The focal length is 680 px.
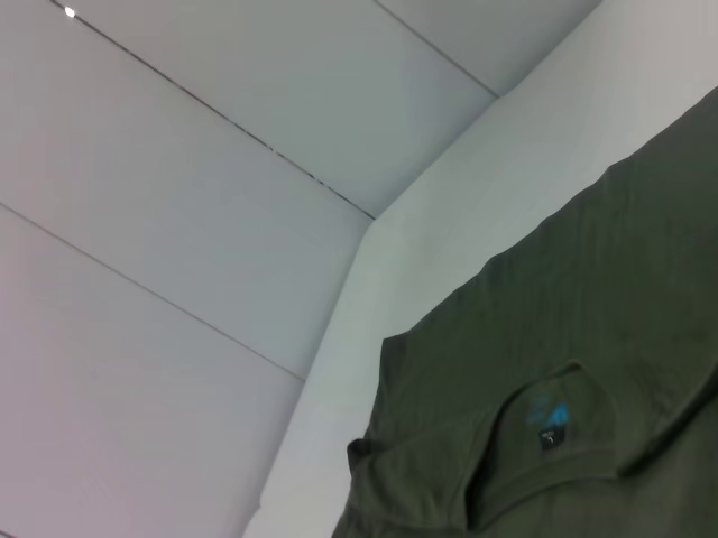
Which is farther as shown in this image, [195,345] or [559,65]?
[195,345]

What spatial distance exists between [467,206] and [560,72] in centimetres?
20.9

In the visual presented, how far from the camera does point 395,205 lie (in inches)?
49.79

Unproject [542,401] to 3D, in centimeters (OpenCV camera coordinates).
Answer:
(13.0, 9.5, 50.2)

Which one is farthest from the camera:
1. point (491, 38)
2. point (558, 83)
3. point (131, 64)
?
point (131, 64)

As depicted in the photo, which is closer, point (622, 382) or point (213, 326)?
point (622, 382)

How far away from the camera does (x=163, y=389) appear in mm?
1004

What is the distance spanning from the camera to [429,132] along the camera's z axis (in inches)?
45.66

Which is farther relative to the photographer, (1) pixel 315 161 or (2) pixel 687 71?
(1) pixel 315 161

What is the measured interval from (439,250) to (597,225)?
1.112 ft

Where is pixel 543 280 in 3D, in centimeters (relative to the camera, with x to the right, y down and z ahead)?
(15.8, 0.7, 60.5)

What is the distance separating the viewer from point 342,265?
1279mm

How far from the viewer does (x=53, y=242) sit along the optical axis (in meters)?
1.013

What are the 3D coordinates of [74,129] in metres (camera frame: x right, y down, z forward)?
(-0.468, -0.231, 1.104)

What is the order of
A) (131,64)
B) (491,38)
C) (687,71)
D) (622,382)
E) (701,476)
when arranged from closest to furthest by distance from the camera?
(701,476) < (622,382) < (687,71) < (491,38) < (131,64)

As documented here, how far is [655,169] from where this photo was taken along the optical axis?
0.550m

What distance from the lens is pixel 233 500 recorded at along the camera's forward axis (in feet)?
3.243

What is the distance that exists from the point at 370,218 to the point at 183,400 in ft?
1.770

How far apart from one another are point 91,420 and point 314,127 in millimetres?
610

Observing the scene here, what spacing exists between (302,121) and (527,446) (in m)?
0.856

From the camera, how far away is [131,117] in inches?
45.87

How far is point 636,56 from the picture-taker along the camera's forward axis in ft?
2.323

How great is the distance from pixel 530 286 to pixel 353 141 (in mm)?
669
